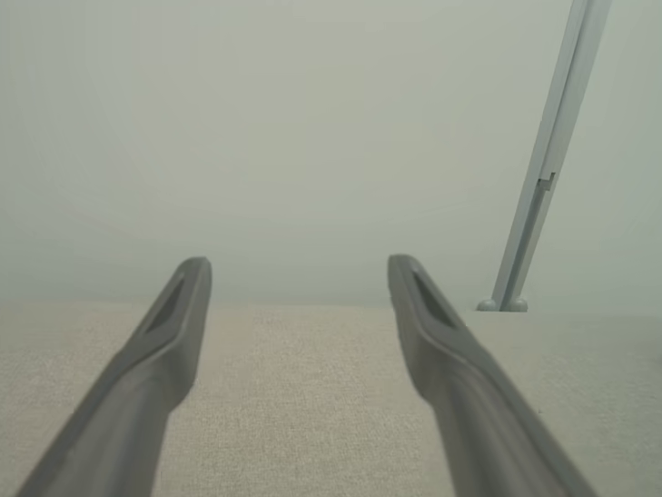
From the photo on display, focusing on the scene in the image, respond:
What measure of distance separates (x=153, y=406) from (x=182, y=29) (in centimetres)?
66.0

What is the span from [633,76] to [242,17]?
67.7cm

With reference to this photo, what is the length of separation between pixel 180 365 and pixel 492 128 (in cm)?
79.1

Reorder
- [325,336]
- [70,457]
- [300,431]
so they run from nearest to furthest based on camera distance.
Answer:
1. [70,457]
2. [300,431]
3. [325,336]

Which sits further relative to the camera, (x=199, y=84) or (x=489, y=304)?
(x=489, y=304)

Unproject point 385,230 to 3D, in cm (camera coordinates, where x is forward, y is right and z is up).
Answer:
(79.8, 9.5, 3.2)

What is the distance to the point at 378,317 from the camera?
0.496 meters

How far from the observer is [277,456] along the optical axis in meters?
0.287

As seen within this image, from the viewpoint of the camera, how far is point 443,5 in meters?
0.678

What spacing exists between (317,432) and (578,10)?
78.2 centimetres

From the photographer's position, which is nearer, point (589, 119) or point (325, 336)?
point (325, 336)

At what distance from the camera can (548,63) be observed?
751 millimetres

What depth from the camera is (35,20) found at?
0.562 m

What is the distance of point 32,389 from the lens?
312mm

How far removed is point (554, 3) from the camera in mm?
715

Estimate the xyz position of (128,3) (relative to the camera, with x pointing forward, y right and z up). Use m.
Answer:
(0.579, -0.277, 0.337)

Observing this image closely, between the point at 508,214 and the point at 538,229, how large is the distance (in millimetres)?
79

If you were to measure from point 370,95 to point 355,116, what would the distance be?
40 mm

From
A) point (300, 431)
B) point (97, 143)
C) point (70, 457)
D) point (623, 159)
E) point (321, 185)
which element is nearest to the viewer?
point (70, 457)

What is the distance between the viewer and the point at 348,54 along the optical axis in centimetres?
67.3

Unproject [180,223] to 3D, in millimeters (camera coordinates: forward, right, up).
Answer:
(712, -247, 41)

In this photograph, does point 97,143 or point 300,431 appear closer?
point 300,431

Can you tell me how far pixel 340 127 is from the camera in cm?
71.2
